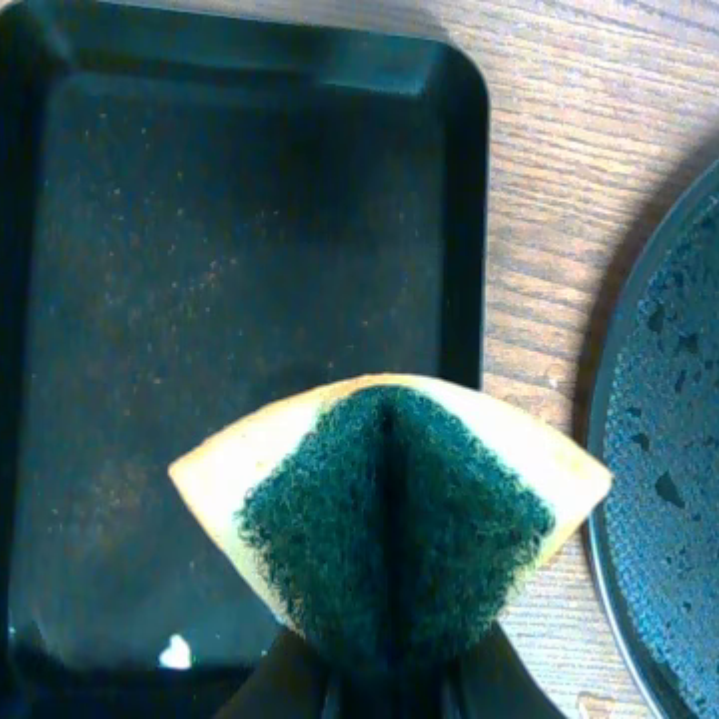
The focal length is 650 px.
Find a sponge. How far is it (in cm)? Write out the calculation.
Position in the image: (386, 498)
Edges: (274, 611), (466, 389)
Size in the image = √((466 - 274)² + (611 - 389)²) = 294 px
Real size ≈ 3.2 cm
Depth = focal length × real size / size in the image = 650 × 3.2 / 294 = 7.1 cm
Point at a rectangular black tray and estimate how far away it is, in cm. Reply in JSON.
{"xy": [226, 258], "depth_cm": 27.7}
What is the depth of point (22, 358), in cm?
26.2
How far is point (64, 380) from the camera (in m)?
0.266
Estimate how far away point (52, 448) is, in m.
0.264
